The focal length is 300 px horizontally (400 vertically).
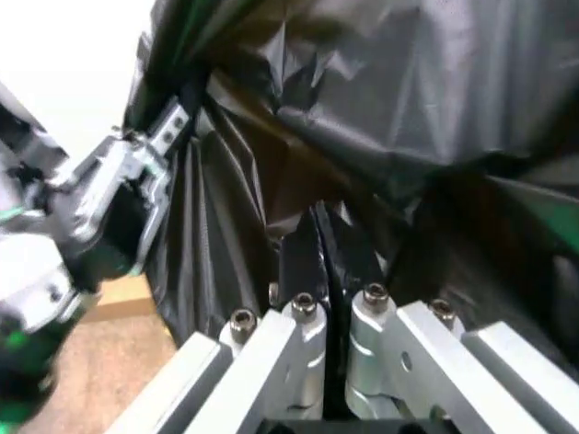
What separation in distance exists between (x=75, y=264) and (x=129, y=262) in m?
0.03

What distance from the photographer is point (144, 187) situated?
18.0cm

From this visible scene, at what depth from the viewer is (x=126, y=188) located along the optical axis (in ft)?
0.57

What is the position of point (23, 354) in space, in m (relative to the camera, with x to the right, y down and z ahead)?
(-0.146, 0.056, 0.159)

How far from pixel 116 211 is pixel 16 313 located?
6.0 cm

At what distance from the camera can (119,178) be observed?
169 millimetres

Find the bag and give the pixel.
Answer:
(364, 108)

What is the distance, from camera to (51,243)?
0.506 ft

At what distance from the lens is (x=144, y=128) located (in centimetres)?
19.0

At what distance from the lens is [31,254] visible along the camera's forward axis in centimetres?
15.1

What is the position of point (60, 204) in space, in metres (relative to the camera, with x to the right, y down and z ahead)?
(-0.131, -0.005, 0.167)

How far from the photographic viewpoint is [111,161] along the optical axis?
171 millimetres

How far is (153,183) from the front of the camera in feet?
0.60

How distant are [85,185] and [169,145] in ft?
0.17

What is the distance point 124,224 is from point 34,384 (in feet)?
0.28
